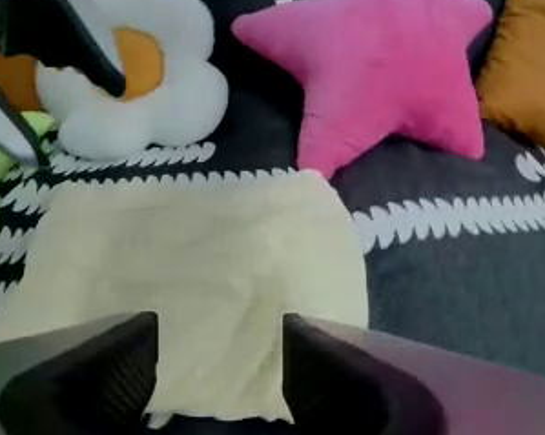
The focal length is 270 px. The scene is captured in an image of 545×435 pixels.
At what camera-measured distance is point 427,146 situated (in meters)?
0.357

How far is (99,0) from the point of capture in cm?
26.8

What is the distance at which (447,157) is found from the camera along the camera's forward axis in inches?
13.12

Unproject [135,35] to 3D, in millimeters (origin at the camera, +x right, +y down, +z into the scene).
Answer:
(-185, -256, 303)

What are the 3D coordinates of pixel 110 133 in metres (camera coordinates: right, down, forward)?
(-0.214, -0.109, 0.312)

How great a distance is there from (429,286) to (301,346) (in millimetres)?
187

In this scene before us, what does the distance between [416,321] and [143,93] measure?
0.404 m

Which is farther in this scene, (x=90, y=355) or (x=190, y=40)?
(x=190, y=40)

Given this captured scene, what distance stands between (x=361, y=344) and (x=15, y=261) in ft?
0.990

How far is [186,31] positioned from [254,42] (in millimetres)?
97

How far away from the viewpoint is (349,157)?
32.7 cm

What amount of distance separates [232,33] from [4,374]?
42.2 cm

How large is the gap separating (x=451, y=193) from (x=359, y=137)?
0.121m

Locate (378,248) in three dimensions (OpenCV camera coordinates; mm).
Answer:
(97, 29, 255)

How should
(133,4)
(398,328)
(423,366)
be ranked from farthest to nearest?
1. (133,4)
2. (398,328)
3. (423,366)

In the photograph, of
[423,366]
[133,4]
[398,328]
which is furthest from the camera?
[133,4]

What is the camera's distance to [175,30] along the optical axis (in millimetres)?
311

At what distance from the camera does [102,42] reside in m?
0.133

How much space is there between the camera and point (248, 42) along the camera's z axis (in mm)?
329

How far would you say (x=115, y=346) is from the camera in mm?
69

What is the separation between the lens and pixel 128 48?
30.5 centimetres

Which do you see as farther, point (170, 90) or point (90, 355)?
point (170, 90)

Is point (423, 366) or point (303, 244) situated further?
point (303, 244)
